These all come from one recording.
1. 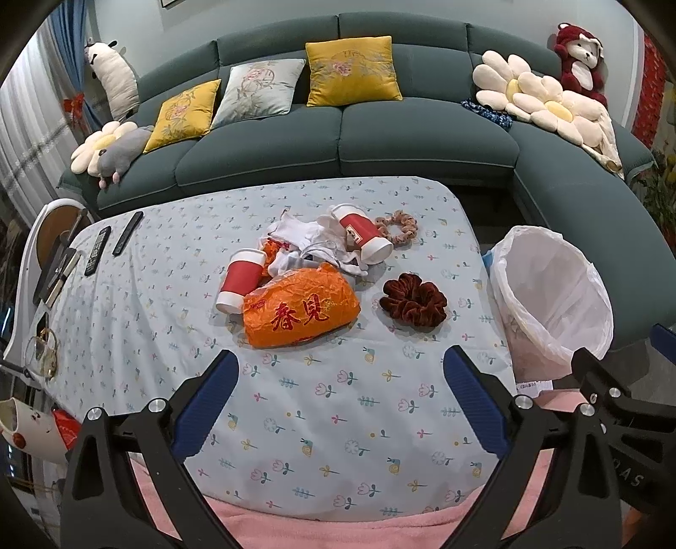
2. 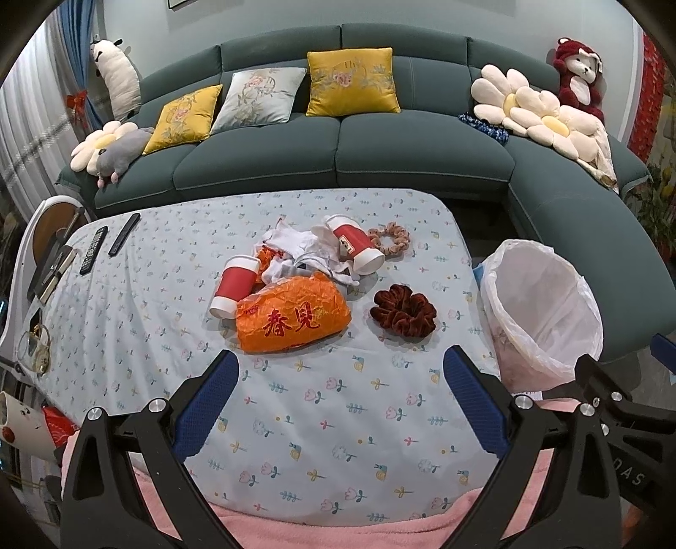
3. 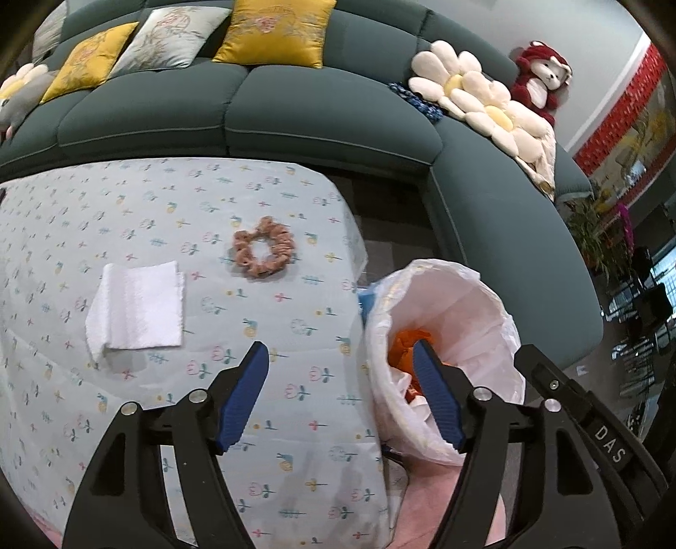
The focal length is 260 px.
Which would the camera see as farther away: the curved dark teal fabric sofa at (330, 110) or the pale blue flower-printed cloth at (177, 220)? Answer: the curved dark teal fabric sofa
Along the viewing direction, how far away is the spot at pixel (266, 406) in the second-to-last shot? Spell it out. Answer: twenty-seven centimetres
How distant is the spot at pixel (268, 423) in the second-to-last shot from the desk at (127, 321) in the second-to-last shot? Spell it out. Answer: thirty-three centimetres
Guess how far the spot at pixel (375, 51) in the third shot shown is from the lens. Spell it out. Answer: eighty-five centimetres
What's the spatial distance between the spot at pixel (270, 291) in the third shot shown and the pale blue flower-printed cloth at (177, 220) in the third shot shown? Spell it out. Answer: sixteen centimetres
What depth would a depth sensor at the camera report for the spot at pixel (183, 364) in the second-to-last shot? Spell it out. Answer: thirty-one centimetres
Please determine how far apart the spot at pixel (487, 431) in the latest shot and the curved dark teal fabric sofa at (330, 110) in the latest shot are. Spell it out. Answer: eighty centimetres
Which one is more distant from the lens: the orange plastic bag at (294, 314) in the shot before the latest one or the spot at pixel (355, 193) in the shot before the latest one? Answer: the spot at pixel (355, 193) in the shot before the latest one
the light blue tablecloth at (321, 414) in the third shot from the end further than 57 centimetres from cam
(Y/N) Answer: N
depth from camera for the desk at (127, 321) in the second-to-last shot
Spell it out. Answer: thirty-five centimetres
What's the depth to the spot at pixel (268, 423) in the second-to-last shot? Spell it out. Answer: twenty-six centimetres
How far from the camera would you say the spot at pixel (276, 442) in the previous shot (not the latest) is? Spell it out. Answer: twenty-five centimetres
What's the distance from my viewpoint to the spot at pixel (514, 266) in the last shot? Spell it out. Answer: fifty-three centimetres
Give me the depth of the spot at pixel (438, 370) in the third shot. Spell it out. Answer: nine centimetres
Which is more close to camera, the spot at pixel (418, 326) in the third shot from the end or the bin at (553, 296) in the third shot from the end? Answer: the spot at pixel (418, 326) in the third shot from the end
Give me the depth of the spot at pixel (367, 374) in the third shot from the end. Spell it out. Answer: twenty-nine centimetres
